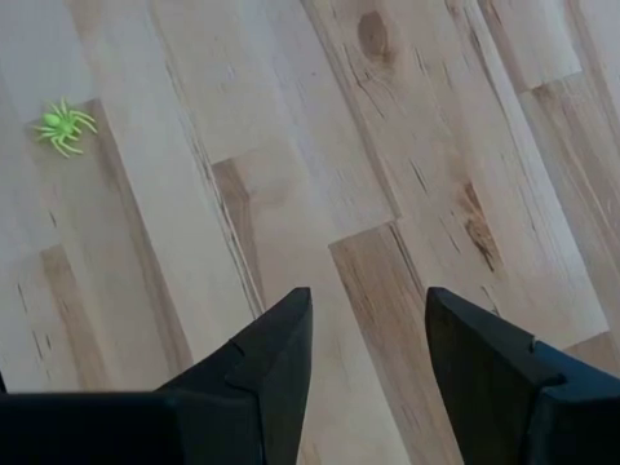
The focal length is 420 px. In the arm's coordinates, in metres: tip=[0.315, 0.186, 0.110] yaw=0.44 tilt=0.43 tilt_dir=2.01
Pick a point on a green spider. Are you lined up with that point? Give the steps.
Green spider: pixel (67, 125)
Going straight down, the gripper lands at: (357, 282)
Error right in the picture: about -0.158 m
Error up in the picture: about 0.084 m
Picture right, in the arm's axes = (cos(yaw), sin(yaw)) = (cos(0.44), sin(0.44)) = (0.905, 0.426)
Picture up, in the arm's axes = (-sin(yaw), cos(yaw)) = (-0.426, 0.905)
Move = error right * picture right + error up * picture up = -0.158 * (0.905, 0.426) + 0.084 * (-0.426, 0.905) = (-0.179, 0.009) m
New position = tip + move = (0.315, 0.186) + (-0.179, 0.009) = (0.136, 0.195) m
Length of the move = sqrt((-0.179)^2 + 0.009^2) = 0.179 m
Lined up (within 0.02 m)? 0.179 >= 0.02, so no
